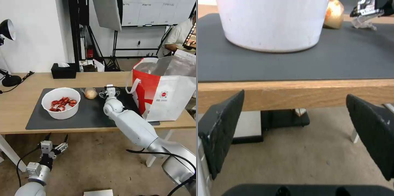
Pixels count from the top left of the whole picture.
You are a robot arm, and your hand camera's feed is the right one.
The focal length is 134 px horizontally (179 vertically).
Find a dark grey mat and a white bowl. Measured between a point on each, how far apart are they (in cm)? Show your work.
Dark grey mat: pixel (284, 63), depth ≈ 19.4 cm
White bowl: pixel (272, 24), depth ≈ 18.6 cm
Offset in the image plane ≈ 4.2 cm
Depth offset = 19.4 - 18.6 = 0.8 cm
Straight-line distance = sqrt(offset in the image plane^2 + depth offset^2) = sqrt(4.2^2 + 0.8^2) = 4.3 cm
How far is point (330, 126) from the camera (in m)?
1.271
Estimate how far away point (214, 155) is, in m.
0.079
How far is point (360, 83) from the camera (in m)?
0.170
